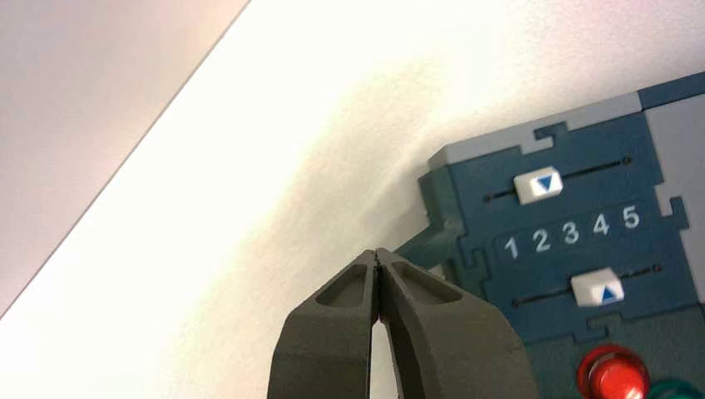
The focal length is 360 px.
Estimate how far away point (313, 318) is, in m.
0.081
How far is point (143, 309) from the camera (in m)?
0.307
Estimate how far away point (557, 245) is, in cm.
19.2
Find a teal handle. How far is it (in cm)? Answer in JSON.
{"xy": [427, 241], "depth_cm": 20.1}
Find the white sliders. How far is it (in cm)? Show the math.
Pixel: (539, 185)
Edges: (516, 191), (561, 178)
Span in the image = √((561 - 516)² + (191 - 178)²) = 47 px
Actual span ≈ 2.4 cm
Depth = focal length × actual span / span in the image = 360 × 2.4 / 47 = 18.4 cm
